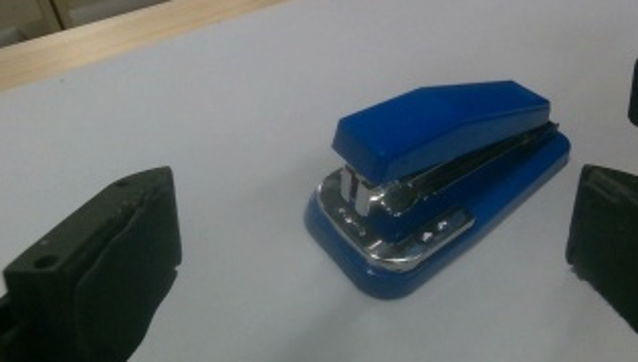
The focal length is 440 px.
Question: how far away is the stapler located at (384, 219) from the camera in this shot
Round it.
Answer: The stapler located at (384, 219) has a depth from the camera of 16 centimeters.

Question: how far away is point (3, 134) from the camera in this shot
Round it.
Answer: Point (3, 134) has a depth from the camera of 22 centimeters.

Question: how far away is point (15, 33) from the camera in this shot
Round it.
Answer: Point (15, 33) has a depth from the camera of 117 centimeters.

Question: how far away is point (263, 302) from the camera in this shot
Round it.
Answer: Point (263, 302) has a depth from the camera of 16 centimeters.

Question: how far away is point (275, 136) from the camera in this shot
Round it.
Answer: Point (275, 136) has a depth from the camera of 23 centimeters.

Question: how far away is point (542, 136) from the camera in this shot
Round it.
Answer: Point (542, 136) has a depth from the camera of 21 centimeters.

